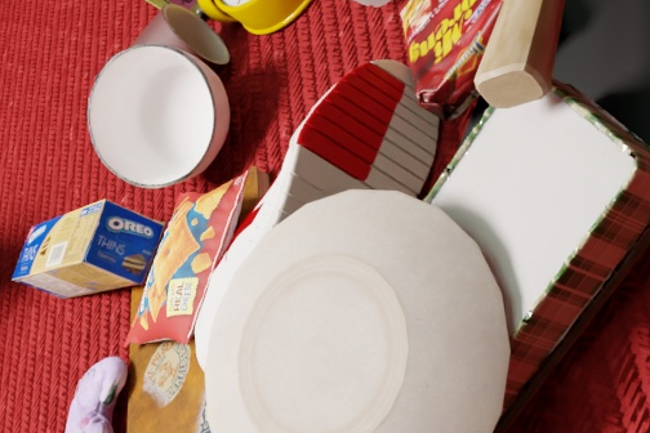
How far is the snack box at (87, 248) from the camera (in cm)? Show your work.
Edges: (21, 248), (156, 248)
Real size ≈ 11.3 cm
Apparent size = 156 - 21 = 135 px
Focal length ≈ 1180 px
Distance = focal length × real size / apparent size = 1180 × 11.3 / 135 = 98.8 cm
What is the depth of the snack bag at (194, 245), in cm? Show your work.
Edges: (250, 168), (166, 340)
Real size ≈ 14.1 cm
Apparent size = √((250 - 166)² + (340 - 168)²) = 191 px
Distance = focal length × real size / apparent size = 1180 × 14.1 / 191 = 87.1 cm
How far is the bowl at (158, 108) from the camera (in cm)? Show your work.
Edges: (155, 45), (155, 188)
Real size ≈ 11.7 cm
Apparent size = 188 - 45 = 143 px
Distance = focal length × real size / apparent size = 1180 × 11.7 / 143 = 96.5 cm
